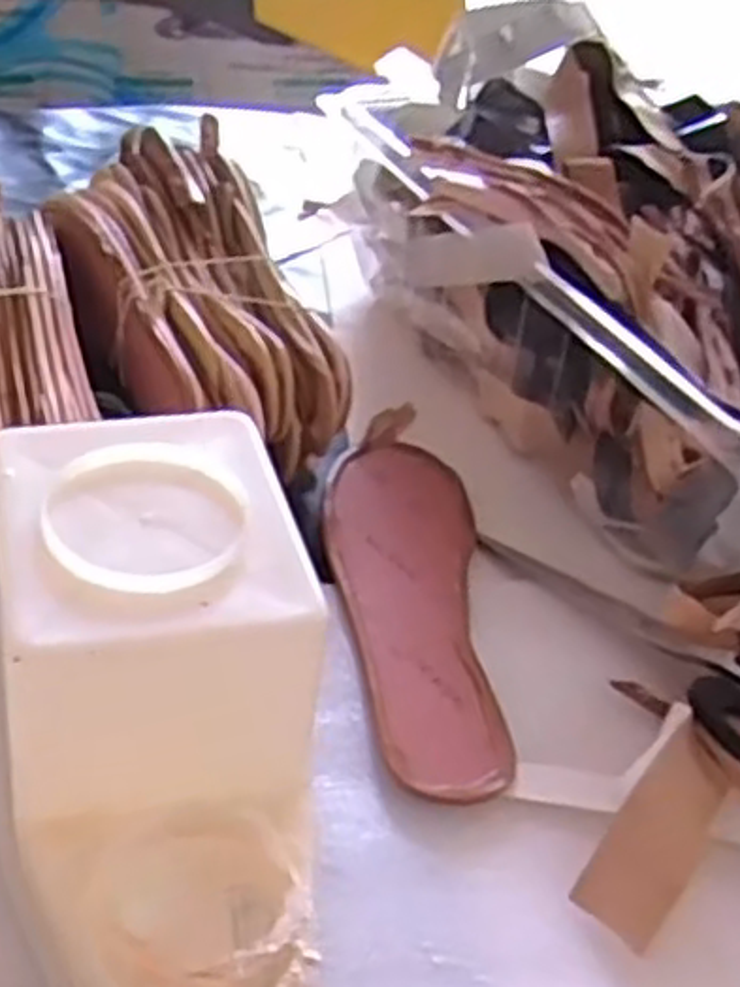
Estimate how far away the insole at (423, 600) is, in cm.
50.4
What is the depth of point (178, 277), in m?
0.567
